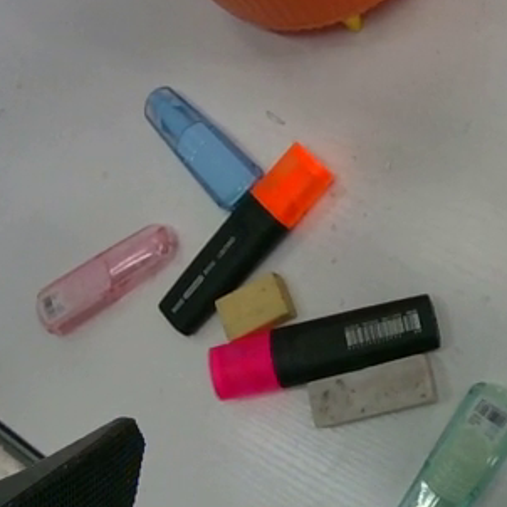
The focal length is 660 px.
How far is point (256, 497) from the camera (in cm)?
30.3
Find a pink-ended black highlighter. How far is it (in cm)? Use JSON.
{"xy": [326, 346], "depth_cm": 28.6}
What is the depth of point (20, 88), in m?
0.389
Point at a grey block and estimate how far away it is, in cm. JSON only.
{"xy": [373, 390], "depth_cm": 28.2}
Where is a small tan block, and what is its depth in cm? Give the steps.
Position in the image: (252, 304)
Edges: (220, 320), (288, 292)
Apparent size = sqrt((288 - 220)^2 + (320 - 292)^2) = 74 px
Real size ≈ 3.5 cm
Depth = focal length * real size / apparent size = 660 * 3.5 / 74 = 31.2 cm
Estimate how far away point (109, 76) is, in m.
0.366
